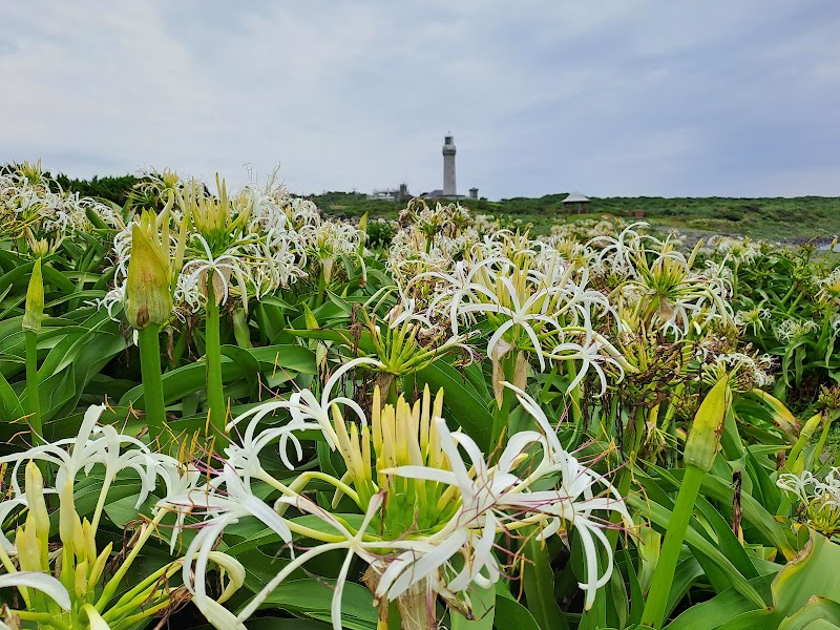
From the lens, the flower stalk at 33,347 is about 94.5 cm away.
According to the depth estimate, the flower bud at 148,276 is 80.4 cm from the camera.
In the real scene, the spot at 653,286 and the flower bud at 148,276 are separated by 62.7 cm, point to point.
